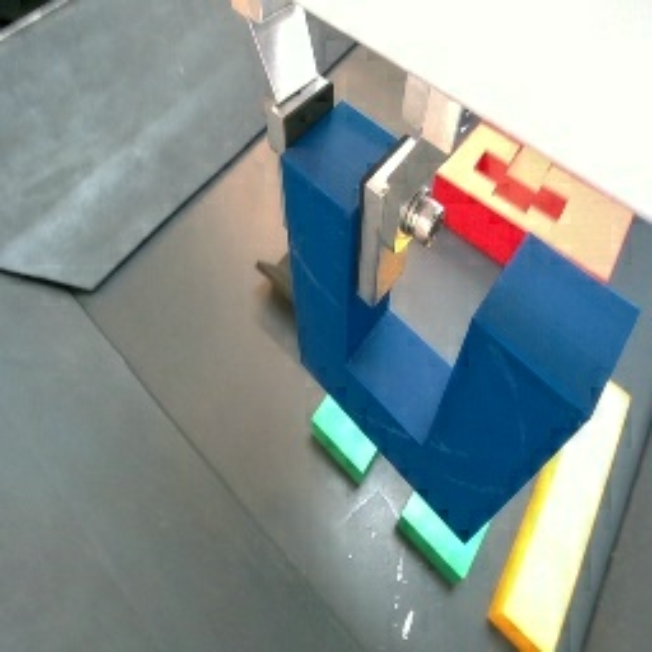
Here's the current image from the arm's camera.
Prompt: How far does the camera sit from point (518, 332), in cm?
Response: About 9.5 cm.

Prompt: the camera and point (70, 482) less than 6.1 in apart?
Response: No.

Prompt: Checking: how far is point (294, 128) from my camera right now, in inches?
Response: The depth is 5.0 in.

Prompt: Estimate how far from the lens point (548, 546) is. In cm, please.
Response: Maybe 31.7 cm.

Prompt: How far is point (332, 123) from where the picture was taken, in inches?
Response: 5.3 in.

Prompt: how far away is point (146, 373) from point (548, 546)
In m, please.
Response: I'd say 0.397 m.

